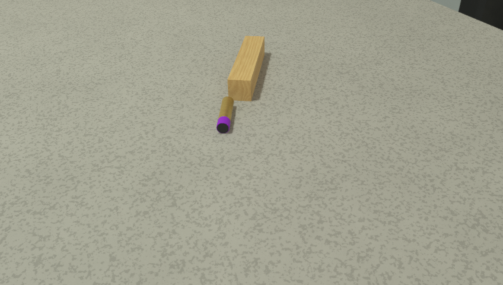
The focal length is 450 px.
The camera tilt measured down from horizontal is 34°.
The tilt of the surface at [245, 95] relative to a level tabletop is 90°.
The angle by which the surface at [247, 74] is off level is 0°.
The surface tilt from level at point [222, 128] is 90°.
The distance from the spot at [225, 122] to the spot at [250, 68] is 7.9 cm.
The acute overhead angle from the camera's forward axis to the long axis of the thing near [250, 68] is 9°.
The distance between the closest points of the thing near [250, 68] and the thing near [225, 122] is 1.0 cm.
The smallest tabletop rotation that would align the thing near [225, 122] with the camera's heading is 4°.
